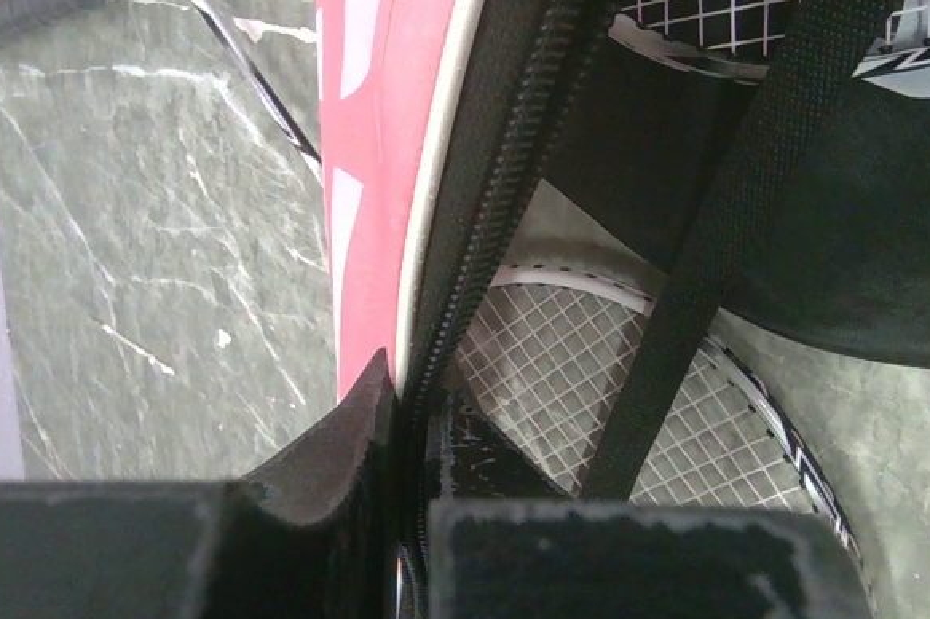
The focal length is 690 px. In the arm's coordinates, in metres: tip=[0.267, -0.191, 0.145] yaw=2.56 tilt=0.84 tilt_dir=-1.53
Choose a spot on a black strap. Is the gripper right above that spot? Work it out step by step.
Black strap: pixel (734, 216)
Going straight down, the gripper lands at: (629, 260)
Error right in the image ≈ 0.040 m
Error up in the image ≈ 0.023 m
Image right, in the arm's axes = (cos(yaw), sin(yaw)) = (cos(2.56), sin(2.56)) = (-0.836, 0.549)
Image up, in the arm's axes = (-sin(yaw), cos(yaw)) = (-0.549, -0.836)
Move = error right · image right + error up · image up = 0.040 · (-0.836, 0.549) + 0.023 · (-0.549, -0.836) = (-0.046, 0.003) m
Target = tip + move = (0.267, -0.191) + (-0.046, 0.003) = (0.221, -0.188) m
Distance to move = √((-0.046)² + 0.003²) = 0.046 m
Lined up (within 0.02 m)? 0.046 ≥ 0.02, so no
